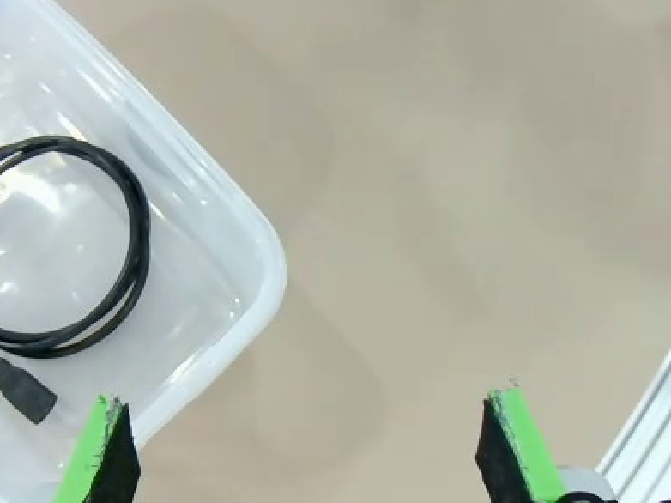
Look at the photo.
Tell me if the spot at (376,38) is nearer to the camera than 0.88 m. (yes/no)
Answer:
Yes
I want to know how far the spot at (553,402) is from the camera. (in m)
Answer:
Roughly 0.408 m
Distance of the spot at (369,67) from the lens (m)?
Answer:
Roughly 0.471 m
Is the spot at (272,352) nearer to the point the photo was taken from than the spot at (472,138)? (yes/no)
Answer:
Yes
Let me know the depth of the spot at (172,72). (in m)
Answer:
Roughly 0.454 m
Looking at this photo, what's the depth of the spot at (220,126) (m)?
Answer:
Roughly 0.444 m
Tell me the distance between the spot at (272,352) and the spot at (472,138). (in m)
Answer:
Roughly 0.219 m
Calculate the distance from the spot at (369,67) to the spot at (376,38). (in m)
Answer:
Roughly 0.030 m
